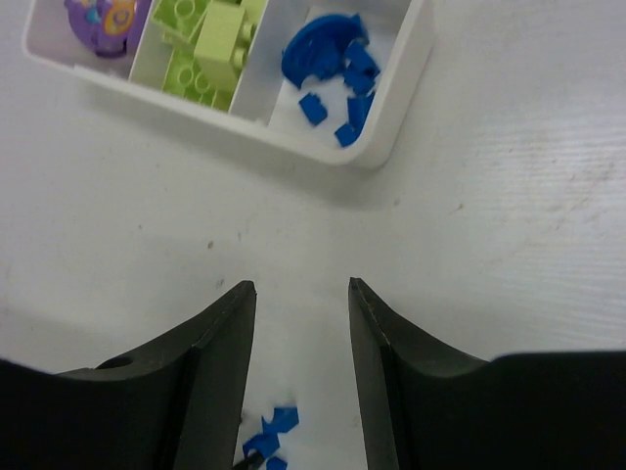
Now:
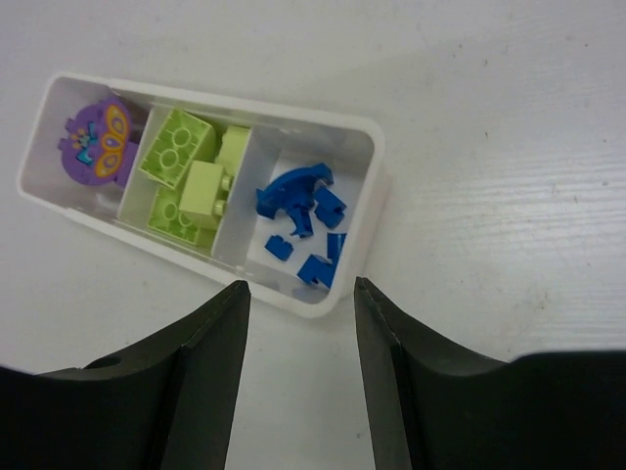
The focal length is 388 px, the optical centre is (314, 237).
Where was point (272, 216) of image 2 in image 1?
[297, 78]
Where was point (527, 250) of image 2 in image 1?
[595, 112]
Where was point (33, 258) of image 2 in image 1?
[47, 142]
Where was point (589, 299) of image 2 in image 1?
out of view
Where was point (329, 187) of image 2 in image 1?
[363, 47]
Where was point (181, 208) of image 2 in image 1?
[195, 55]
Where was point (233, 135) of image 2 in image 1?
out of view
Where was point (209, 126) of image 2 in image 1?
out of view
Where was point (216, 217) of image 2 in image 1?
[235, 71]
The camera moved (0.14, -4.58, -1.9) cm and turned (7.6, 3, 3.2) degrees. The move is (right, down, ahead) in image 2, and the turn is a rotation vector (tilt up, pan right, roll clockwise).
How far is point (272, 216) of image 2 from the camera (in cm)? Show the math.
In image 1: (297, 78)
Lens distortion: small
With the camera's turn undone = (297, 78) rotated by (-7.6, -3, -3.2) degrees = (271, 136)
Parallax in y = 136 − 216 = -80 px
Pixels from centre = 136 − 237 = -101 px
Depth = (focal length × move down − pixels from centre × move ahead) / parallax = (388 × (-4.58) − (-101) × (-1.9)) / (-80) = (-1777.04 − 191.9) / (-80) = -1968.94 / (-80) = 24.6 cm
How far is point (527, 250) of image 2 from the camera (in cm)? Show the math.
In image 1: (595, 112)
Lens distortion: small
With the camera's turn undone = (595, 112) rotated by (-7.6, -3, -3.2) degrees = (551, 156)
Parallax in y = 156 − 250 = -94 px
Pixels from centre = 156 − 237 = -81 px
Depth = (focal length × move down − pixels from centre × move ahead) / parallax = (388 × (-4.58) − (-81) × (-1.9)) / (-94) = (-1777.04 − 153.9) / (-94) = -1930.94 / (-94) = 20.5 cm
